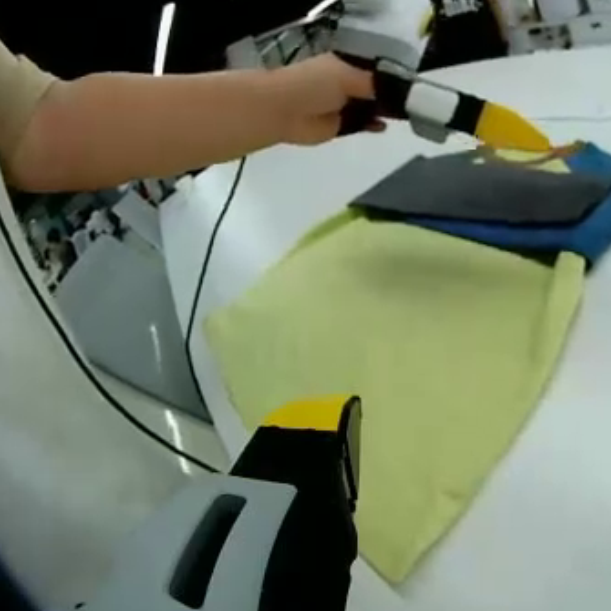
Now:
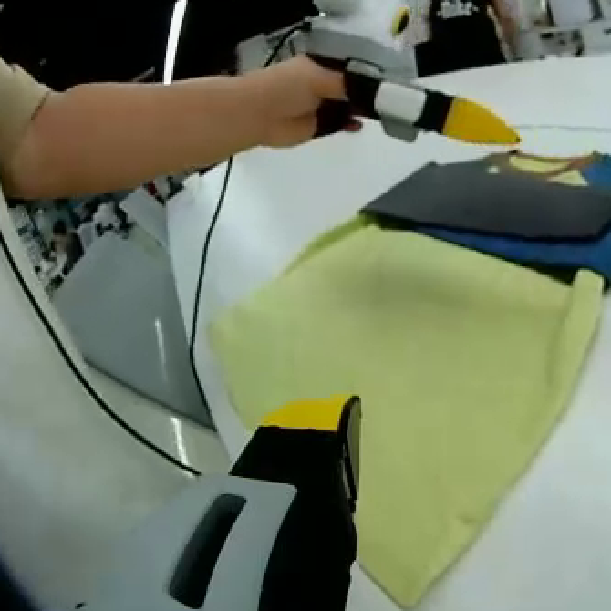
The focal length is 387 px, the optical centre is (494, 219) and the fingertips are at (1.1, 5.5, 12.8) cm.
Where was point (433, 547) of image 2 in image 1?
[420, 521]
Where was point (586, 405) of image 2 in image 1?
[569, 381]
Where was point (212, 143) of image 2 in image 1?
[225, 139]
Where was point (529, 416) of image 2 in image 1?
[513, 394]
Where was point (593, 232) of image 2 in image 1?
[575, 216]
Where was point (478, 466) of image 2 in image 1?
[465, 444]
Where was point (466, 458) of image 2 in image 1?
[453, 437]
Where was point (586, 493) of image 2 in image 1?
[570, 468]
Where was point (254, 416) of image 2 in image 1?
[254, 415]
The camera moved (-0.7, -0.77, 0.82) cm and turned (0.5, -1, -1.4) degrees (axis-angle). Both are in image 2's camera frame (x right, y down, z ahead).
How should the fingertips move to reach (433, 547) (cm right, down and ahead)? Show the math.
Match in image 1: (420, 521)
Lens distortion: too large to triangulate
Estimated depth ≈ 13.0 cm
Right of the camera ≈ -2.8 cm
Down from the camera ≈ 15.2 cm
Offset = (right, down, depth) − fingertips = (-2.8, 15.2, 13.0) − (1.1, 5.5, 12.8) = (-3.9, 9.7, 0.2) cm
Between the fingers? no
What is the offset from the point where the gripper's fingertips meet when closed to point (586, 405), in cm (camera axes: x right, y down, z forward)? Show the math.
Match in image 1: (569, 381)
Lens distortion: too large to triangulate
Estimated depth ≈ 18.1 cm
Right of the camera ≈ 4.8 cm
Down from the camera ≈ 9.7 cm
Offset = (right, down, depth) − fingertips = (4.8, 9.7, 18.1) − (1.1, 5.5, 12.8) = (3.7, 4.2, 5.3) cm
Between the fingers? no
